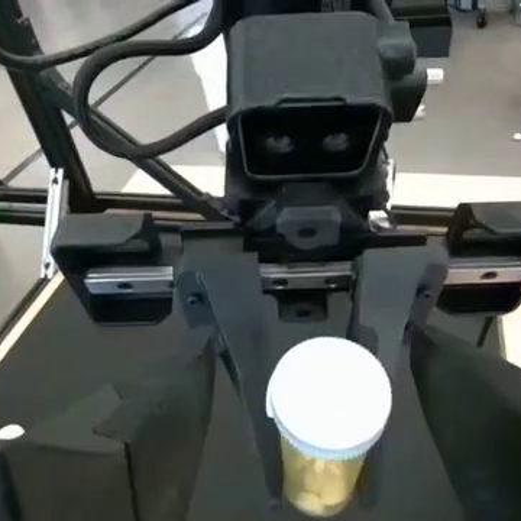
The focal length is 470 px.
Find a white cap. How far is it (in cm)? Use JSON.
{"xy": [330, 395], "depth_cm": 10.3}
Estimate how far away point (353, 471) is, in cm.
11.1
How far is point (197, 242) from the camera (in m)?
0.169
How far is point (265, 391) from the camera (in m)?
0.145
